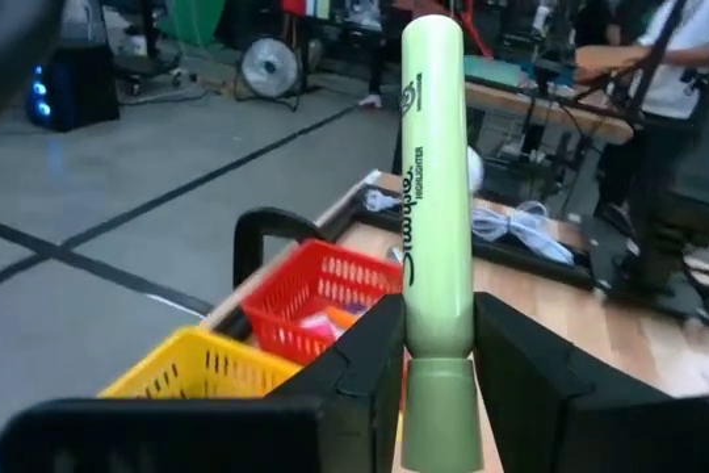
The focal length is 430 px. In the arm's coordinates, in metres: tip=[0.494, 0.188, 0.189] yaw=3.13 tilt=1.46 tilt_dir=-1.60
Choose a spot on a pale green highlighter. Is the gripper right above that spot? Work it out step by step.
Pale green highlighter: pixel (441, 431)
Going straight down, the gripper lands at: (441, 314)
Gap right in the picture ≈ 0.000 m
Gap up in the picture ≈ -0.026 m
Picture right, in the arm's axes = (cos(yaw), sin(yaw)) = (cos(3.13), sin(3.13)) = (-1.000, 0.012)
Picture up, in the arm's axes = (-sin(yaw), cos(yaw)) = (-0.012, -1.000)
Move = gap right × picture right + gap up × picture up = 0.000 × (-1.000, 0.012) + (-0.026) × (-0.012, -1.000) = (0.000, 0.026) m
New position = tip + move = (0.494, 0.188) + (0.000, 0.026) = (0.494, 0.214) m
Distance to move = √(0.000² + 0.026²) = 0.026 m
Lined up (within 0.02 m)? 0.026 ≥ 0.02, so no
